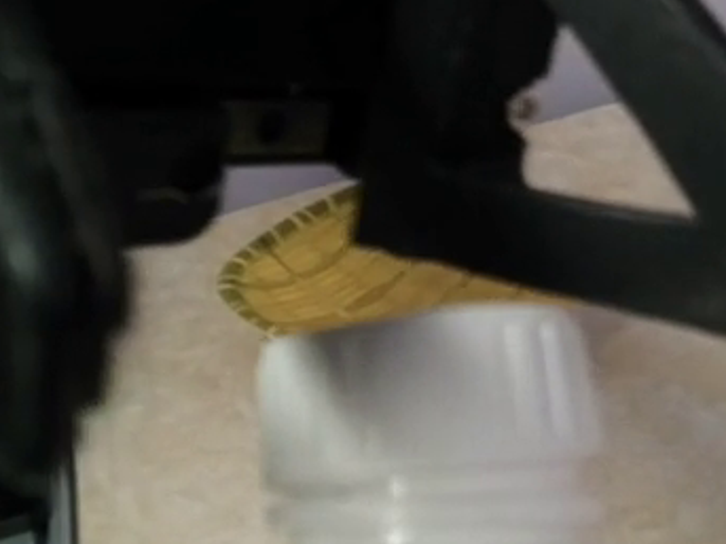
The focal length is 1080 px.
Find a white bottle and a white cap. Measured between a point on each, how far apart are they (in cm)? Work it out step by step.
White bottle: pixel (430, 439), depth: about 7.8 cm
White cap: pixel (485, 384), depth: about 8.1 cm
Difference across the image: about 0.5 cm
Depth difference = 8.1 - 7.8 = 0.3 cm
Straight-line distance = sqrt(difference across the image^2 + depth difference^2) = sqrt(0.5^2 + 0.3^2) = 0.6 cm
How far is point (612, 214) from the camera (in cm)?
11.8
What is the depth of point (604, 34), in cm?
11.7
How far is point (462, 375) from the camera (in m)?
0.081
